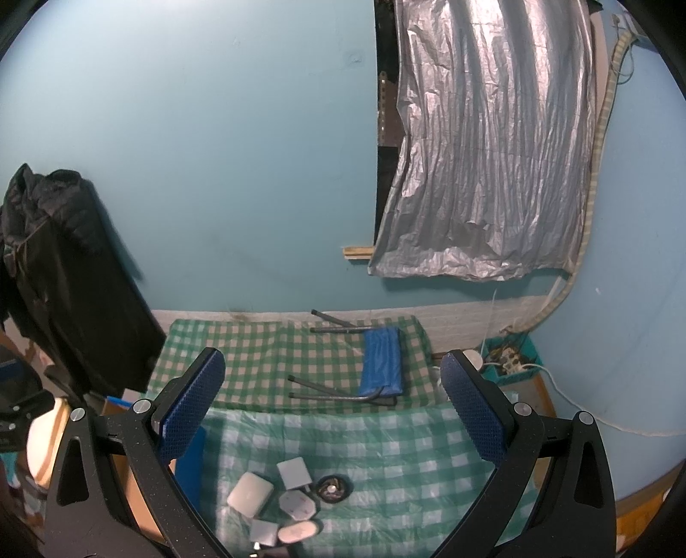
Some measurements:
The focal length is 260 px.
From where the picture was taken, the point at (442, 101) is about 55.8 centimetres away.
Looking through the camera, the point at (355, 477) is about 38.8 centimetres away.
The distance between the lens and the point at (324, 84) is 56.9 centimetres.
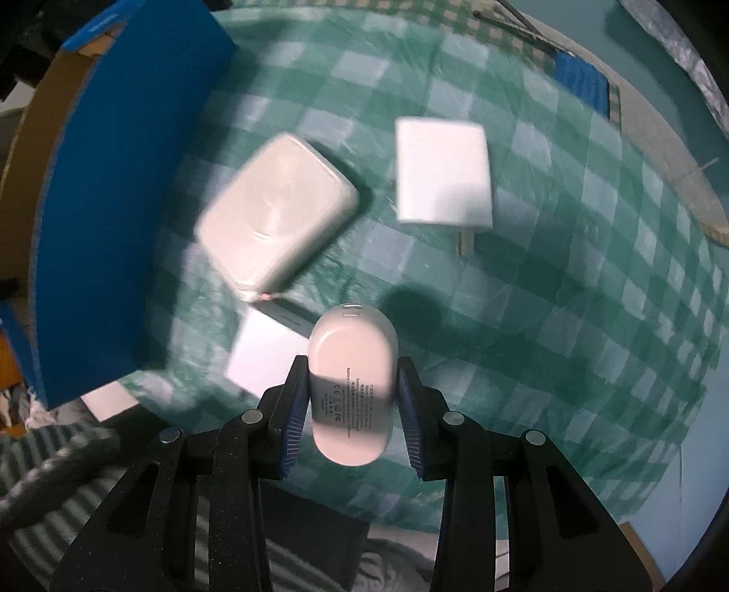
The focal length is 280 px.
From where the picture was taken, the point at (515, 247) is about 14.9 centimetres away.
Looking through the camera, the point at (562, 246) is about 14.4 centimetres away.
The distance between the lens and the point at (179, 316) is 18.1 centimetres.
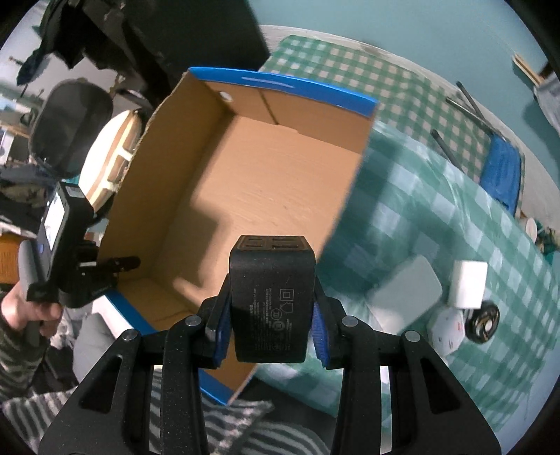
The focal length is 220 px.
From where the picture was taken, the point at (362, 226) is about 23.5 centimetres away.
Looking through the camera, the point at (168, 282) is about 29.3 centimetres away.
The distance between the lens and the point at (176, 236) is 29.7 centimetres.
